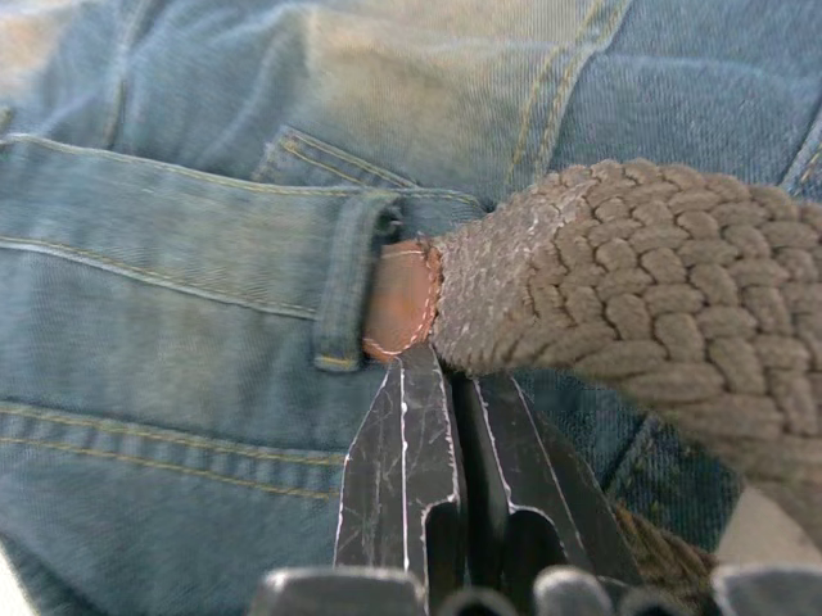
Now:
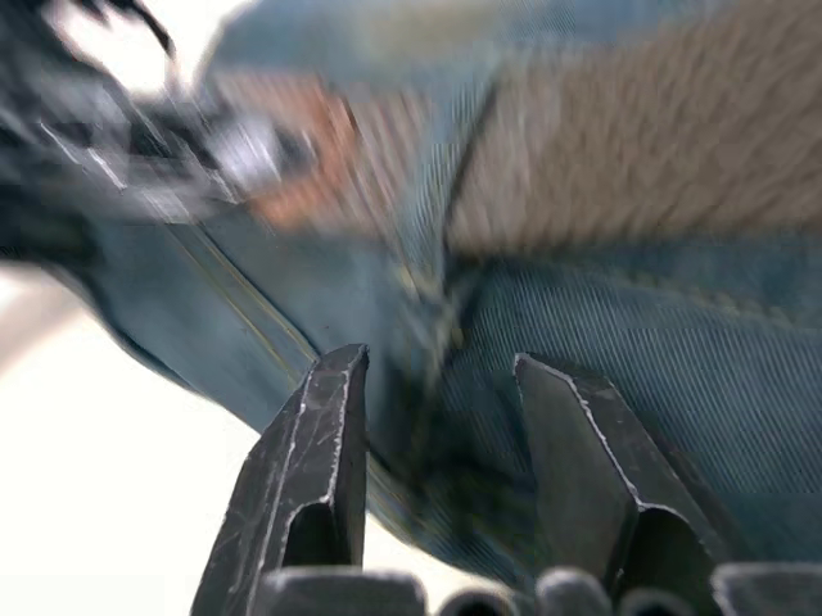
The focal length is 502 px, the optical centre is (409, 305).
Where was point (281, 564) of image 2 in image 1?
on the gripper
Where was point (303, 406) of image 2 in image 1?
on the gripper
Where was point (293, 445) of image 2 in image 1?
on the gripper
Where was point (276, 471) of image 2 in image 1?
on the gripper
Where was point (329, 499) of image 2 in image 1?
on the gripper
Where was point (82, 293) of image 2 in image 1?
out of view
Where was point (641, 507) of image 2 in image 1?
on the gripper
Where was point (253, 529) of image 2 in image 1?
on the gripper
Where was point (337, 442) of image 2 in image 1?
on the gripper
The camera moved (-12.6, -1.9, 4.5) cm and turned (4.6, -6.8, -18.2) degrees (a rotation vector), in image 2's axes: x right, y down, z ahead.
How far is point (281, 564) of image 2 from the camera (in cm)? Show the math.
Same point in image 1: it moves with the camera, so can't triangulate
Depth by eye ≈ 5.5 cm
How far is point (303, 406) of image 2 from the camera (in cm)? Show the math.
Same point in image 1: it moves with the camera, so can't triangulate
Depth by eye ≈ 7.4 cm
